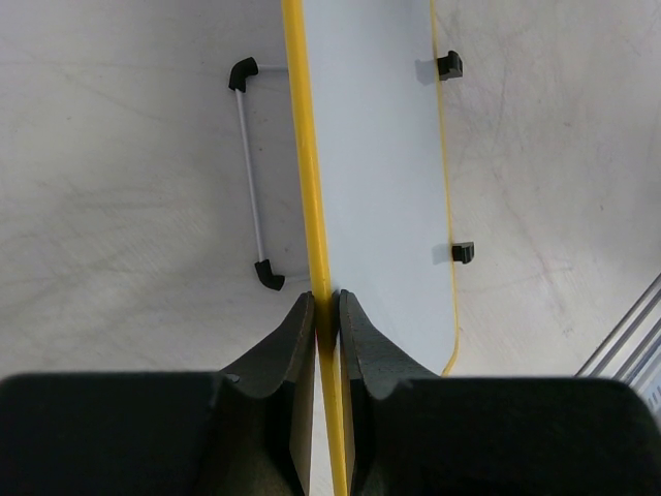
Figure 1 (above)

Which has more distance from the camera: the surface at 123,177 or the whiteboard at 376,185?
The surface at 123,177.
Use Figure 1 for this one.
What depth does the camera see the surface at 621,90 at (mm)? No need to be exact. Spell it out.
Four hundred fourteen millimetres.
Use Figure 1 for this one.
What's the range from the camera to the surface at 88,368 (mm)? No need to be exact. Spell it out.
Two hundred fifty-one millimetres.
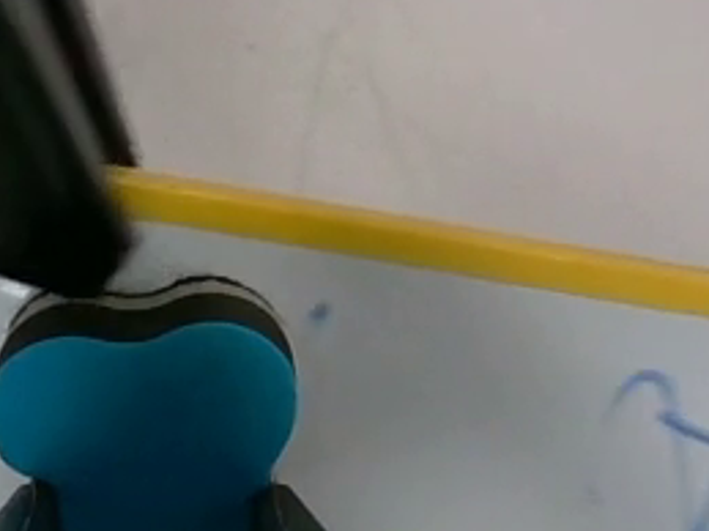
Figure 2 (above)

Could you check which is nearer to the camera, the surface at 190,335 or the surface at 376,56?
The surface at 190,335.
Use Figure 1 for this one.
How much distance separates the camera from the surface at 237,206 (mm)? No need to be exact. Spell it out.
Two hundred seventy-eight millimetres.
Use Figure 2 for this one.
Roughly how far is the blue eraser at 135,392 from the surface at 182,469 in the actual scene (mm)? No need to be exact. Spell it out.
Thirteen millimetres.
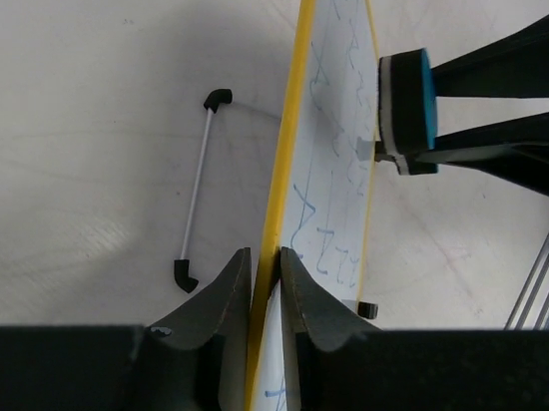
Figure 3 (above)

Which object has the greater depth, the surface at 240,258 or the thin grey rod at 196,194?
The thin grey rod at 196,194.
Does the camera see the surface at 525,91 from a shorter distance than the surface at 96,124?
Yes.
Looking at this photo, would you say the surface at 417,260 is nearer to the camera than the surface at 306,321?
No.
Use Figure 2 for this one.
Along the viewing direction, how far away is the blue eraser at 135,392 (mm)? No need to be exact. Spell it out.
One hundred thirty-seven millimetres.
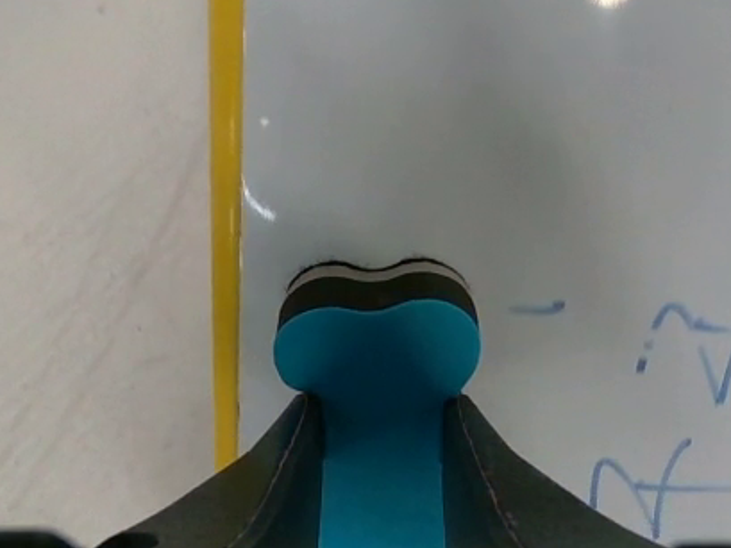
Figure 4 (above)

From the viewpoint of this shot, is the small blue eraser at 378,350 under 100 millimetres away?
No.
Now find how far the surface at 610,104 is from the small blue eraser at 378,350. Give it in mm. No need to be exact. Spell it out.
Sixty-nine millimetres.
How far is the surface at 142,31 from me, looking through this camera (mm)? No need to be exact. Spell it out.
Two hundred thirty millimetres.
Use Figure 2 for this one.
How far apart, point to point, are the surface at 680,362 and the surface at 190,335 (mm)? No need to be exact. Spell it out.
Seventy-three millimetres.
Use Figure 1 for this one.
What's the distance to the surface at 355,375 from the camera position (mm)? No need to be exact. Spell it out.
Seventy-five millimetres.
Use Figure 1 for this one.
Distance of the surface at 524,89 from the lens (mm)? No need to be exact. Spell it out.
Three hundred sixty-seven millimetres.
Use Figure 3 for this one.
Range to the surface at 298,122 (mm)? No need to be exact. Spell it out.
One hundred fifty-seven millimetres.
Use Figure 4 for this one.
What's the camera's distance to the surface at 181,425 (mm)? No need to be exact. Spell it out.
Two hundred twelve millimetres.
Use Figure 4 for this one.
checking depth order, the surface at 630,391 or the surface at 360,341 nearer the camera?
The surface at 360,341.
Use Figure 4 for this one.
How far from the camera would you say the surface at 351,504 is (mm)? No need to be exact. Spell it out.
One hundred fifty-six millimetres.
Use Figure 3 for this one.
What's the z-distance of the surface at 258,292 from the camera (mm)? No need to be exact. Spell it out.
One hundred thirty millimetres.
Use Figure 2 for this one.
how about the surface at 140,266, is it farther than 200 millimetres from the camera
No.
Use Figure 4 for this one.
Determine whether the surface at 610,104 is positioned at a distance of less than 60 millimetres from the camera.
No.
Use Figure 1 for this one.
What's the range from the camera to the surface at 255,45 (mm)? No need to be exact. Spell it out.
Two hundred seventy-six millimetres.
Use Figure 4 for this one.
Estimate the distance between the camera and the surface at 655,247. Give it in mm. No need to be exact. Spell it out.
One hundred fifty-six millimetres.
